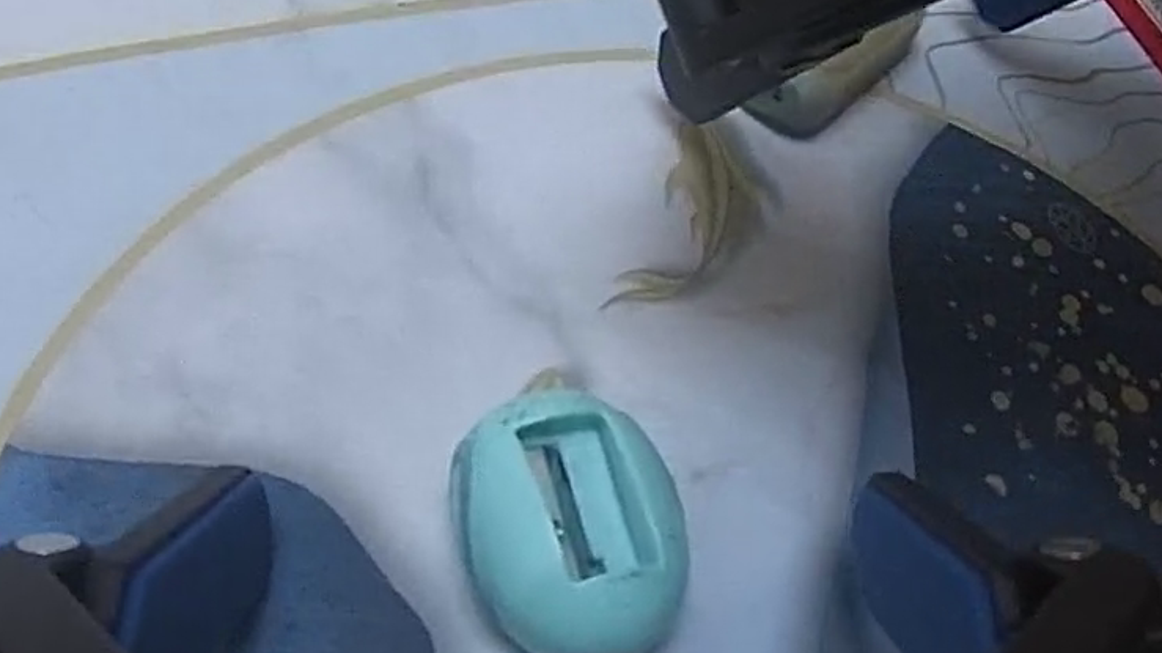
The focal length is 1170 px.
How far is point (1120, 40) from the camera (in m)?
0.27
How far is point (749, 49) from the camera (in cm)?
14.3
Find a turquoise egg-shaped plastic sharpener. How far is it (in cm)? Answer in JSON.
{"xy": [565, 496], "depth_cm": 15.4}
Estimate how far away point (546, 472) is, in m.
0.15
